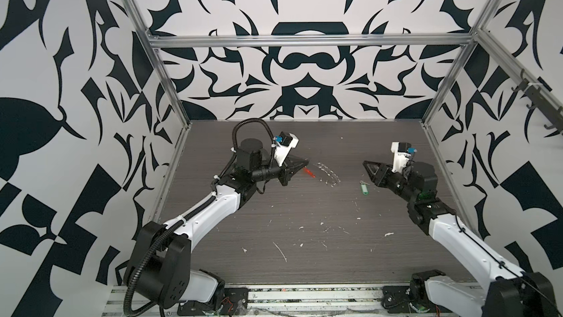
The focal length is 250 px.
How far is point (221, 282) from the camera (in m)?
0.674
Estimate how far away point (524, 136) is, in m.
0.754
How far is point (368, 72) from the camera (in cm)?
109.6
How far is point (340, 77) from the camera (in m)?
1.114
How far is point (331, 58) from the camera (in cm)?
103.9
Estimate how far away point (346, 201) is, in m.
0.973
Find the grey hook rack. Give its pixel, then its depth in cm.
(539, 101), 66.1 cm
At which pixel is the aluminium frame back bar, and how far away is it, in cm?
(151, 41), 94.6 cm
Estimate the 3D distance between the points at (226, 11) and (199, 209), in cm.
70.9
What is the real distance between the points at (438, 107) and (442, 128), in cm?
11.4
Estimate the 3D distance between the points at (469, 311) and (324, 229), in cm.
46.2
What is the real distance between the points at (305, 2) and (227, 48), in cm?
34.6
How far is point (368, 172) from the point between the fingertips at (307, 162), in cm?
19.3
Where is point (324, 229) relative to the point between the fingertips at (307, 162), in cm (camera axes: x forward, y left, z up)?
11.0, -6.7, -24.4
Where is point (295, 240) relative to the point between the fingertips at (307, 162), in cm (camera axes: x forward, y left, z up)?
8.7, 3.6, -27.3
